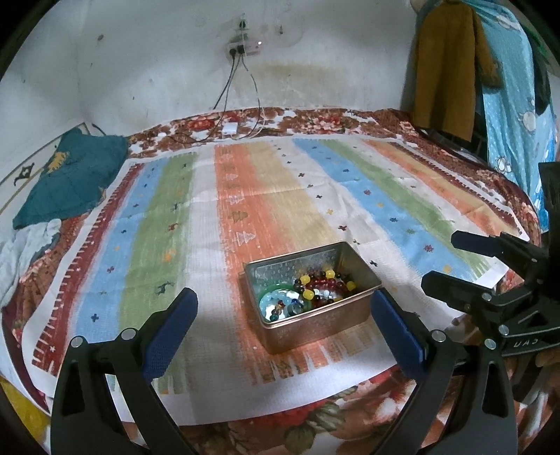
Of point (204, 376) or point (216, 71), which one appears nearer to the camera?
point (204, 376)

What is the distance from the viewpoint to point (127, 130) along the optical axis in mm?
883

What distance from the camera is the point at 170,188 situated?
532 mm

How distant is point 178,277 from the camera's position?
304 millimetres

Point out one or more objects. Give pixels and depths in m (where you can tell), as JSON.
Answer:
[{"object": "teal pillow", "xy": [70, 174]}, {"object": "open metal tin", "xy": [315, 327], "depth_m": 0.211}, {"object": "striped mat", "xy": [245, 196], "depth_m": 0.500}]

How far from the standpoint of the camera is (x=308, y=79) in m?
0.99

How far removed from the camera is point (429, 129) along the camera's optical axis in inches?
40.04

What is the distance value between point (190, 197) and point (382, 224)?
0.45 meters

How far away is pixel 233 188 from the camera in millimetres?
523

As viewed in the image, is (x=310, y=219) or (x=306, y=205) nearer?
(x=310, y=219)

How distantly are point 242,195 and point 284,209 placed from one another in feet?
0.38

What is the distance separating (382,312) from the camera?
9.2 cm

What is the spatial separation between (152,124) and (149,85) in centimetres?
23.4

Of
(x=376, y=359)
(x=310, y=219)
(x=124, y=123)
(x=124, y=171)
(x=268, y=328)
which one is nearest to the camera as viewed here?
(x=268, y=328)

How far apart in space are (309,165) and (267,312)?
0.50m

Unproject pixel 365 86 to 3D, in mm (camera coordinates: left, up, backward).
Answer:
(-523, 921, -1070)

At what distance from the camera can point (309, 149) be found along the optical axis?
76.1 centimetres

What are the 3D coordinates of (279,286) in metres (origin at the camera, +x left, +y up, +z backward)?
(0.006, -0.076, -0.292)
